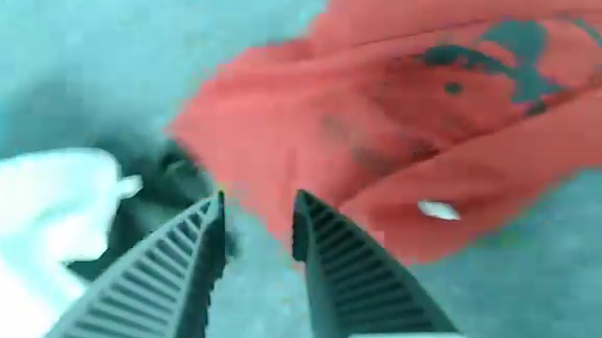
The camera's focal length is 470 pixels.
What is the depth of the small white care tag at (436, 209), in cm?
25.7
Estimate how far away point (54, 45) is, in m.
0.352
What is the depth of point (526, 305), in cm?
27.4
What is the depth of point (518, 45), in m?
0.280
